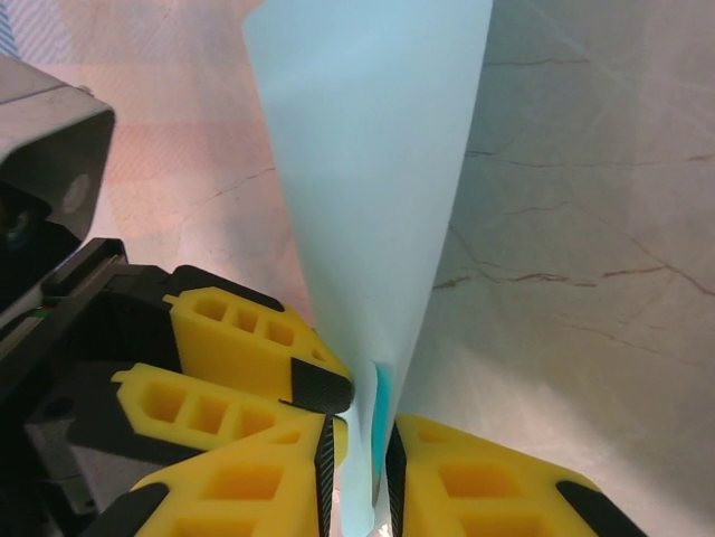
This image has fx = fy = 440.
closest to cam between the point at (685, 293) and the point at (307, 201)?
point at (685, 293)
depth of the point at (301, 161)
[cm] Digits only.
14.0
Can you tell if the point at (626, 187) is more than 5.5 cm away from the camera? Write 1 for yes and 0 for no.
1
